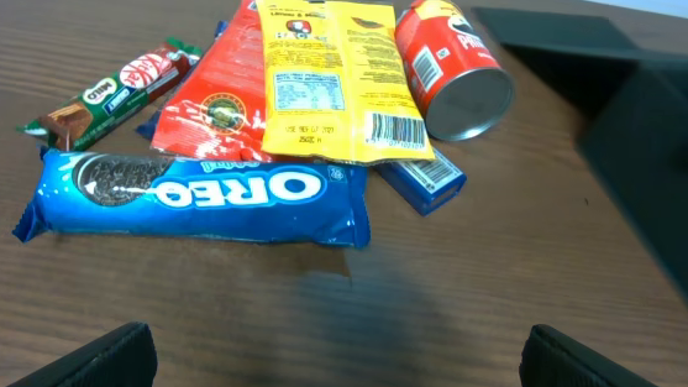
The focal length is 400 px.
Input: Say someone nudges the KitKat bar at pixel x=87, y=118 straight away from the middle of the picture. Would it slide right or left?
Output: left
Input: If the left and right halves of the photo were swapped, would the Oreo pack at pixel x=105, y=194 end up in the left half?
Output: no
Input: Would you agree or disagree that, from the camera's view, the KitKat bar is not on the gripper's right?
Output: agree
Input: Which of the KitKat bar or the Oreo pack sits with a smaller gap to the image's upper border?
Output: the KitKat bar
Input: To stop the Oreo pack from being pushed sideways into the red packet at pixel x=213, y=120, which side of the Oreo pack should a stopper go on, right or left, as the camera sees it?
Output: right
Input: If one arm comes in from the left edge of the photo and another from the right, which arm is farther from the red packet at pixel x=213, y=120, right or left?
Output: right
